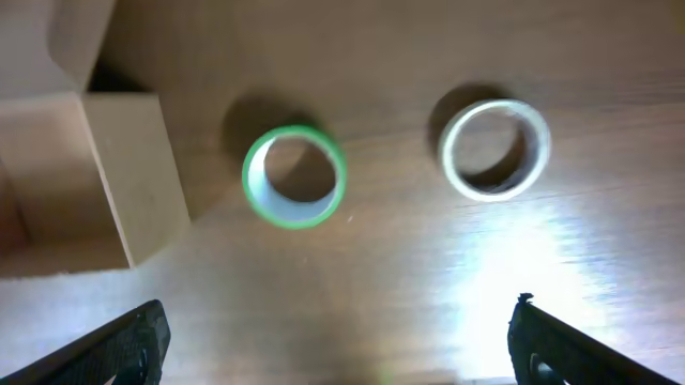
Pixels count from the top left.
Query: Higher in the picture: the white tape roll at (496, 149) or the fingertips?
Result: The white tape roll at (496, 149).
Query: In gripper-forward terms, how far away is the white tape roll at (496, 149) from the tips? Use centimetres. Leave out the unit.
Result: 24.8
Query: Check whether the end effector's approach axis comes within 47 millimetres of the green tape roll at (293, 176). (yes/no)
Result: No.
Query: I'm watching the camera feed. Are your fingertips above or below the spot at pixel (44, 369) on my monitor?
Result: Above.
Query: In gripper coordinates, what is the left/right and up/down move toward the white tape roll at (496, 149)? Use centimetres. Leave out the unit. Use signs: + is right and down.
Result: [14.8, 2.9]
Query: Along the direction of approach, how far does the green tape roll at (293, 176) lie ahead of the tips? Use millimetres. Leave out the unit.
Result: 251
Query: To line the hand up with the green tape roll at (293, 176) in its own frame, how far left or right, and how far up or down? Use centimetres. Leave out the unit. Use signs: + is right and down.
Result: [-4.7, 5.9]
